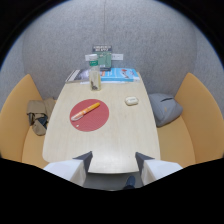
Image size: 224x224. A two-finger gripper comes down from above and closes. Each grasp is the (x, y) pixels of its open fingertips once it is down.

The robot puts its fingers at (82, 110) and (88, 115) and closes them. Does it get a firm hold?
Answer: Yes

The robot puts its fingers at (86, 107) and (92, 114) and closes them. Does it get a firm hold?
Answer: Yes

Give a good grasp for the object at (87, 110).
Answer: [[77, 111], [87, 118]]

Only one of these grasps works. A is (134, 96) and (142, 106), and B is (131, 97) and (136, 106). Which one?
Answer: B

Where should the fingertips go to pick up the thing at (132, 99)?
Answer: [[123, 104], [139, 100]]

